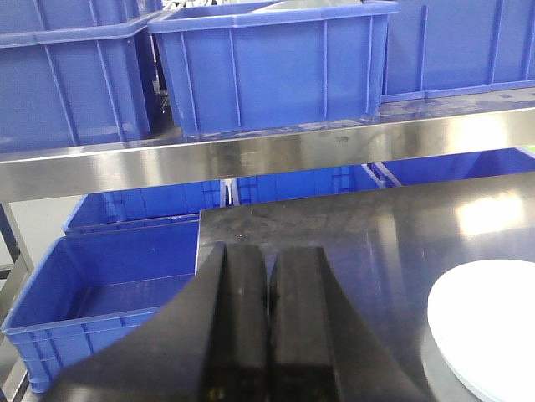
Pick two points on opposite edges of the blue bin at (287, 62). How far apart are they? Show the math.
Actual size ≈ 32.5 cm
Opposite edges: (165, 74), (384, 53)
Size in the image = √((384 - 165)² + (74 - 53)²) = 220 px
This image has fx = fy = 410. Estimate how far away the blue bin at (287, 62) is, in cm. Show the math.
Distance = focal length × actual size / size in the image = 410 × 32.5 / 220 = 60.6 cm
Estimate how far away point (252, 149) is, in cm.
58.0
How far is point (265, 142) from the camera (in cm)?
57.7
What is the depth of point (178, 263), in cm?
116.4
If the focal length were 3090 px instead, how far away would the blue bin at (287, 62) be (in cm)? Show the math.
Distance = focal length × actual size / size in the image = 3090 × 32.5 / 220 = 456.5 cm
